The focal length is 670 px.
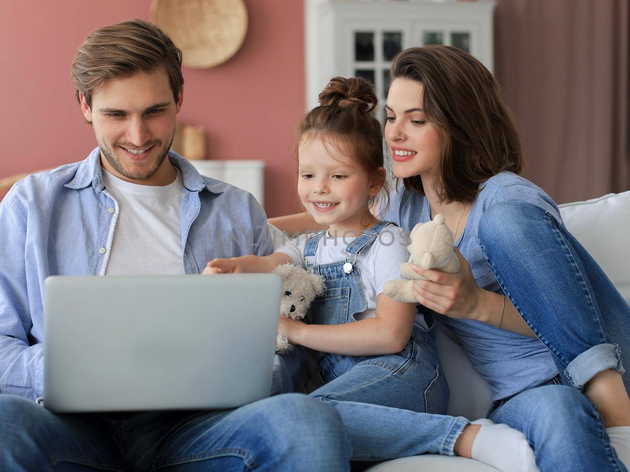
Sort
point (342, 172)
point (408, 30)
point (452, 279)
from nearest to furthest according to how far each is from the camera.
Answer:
point (452, 279), point (342, 172), point (408, 30)

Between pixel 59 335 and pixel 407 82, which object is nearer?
pixel 59 335

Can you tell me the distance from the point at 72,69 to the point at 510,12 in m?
3.74

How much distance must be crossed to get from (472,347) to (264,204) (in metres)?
3.17

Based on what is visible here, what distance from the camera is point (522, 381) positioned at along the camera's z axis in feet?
4.56

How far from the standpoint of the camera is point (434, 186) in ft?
5.09

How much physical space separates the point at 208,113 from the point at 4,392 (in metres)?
3.41

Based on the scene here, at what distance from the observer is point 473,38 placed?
4315 mm

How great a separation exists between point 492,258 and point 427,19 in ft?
10.9

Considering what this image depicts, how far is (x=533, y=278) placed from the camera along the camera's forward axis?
1224 millimetres

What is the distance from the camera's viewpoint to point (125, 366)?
36.8 inches

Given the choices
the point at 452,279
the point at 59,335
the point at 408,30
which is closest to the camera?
the point at 59,335

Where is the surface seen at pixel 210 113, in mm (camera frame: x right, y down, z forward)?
(-698, -815, 4451)

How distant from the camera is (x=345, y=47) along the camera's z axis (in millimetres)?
4189

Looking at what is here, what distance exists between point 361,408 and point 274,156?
3437 millimetres

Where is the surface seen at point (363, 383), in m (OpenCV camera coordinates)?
(0.10, 0.29, 1.32)

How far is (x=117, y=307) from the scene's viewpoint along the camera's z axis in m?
0.91

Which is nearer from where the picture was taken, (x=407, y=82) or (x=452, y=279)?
(x=452, y=279)

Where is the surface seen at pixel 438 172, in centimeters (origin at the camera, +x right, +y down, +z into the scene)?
(28, -15, 153)

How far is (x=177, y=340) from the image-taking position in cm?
94

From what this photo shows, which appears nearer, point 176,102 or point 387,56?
point 176,102

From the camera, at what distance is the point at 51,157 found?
4304 millimetres

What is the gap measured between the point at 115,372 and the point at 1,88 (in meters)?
3.87
